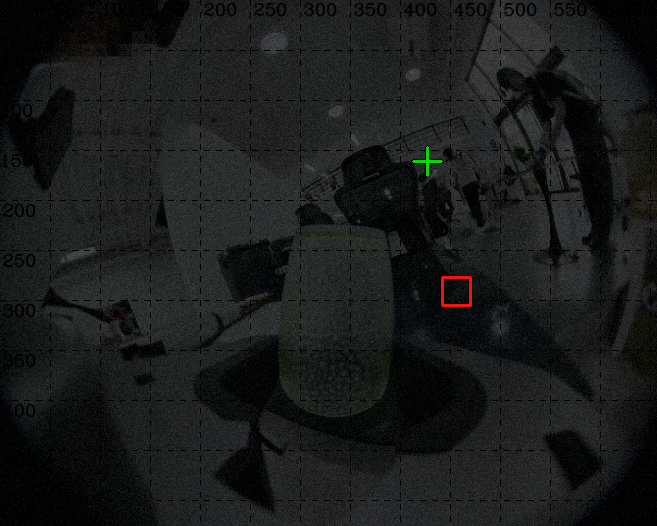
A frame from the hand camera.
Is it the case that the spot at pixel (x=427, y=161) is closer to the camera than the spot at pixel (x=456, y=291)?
Nope
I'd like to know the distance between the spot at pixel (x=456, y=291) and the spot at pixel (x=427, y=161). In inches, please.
241.7 inches
